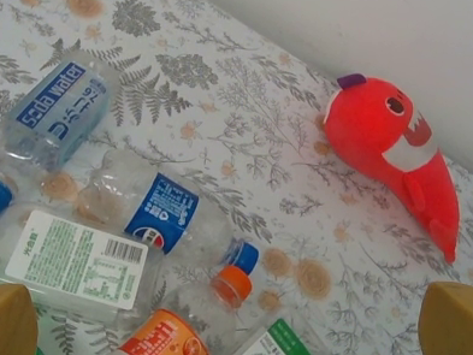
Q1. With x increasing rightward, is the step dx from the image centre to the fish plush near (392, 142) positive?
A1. yes

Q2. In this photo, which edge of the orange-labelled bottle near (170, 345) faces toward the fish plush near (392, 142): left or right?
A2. right

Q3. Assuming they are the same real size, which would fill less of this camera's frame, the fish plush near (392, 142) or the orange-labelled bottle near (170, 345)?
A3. the fish plush

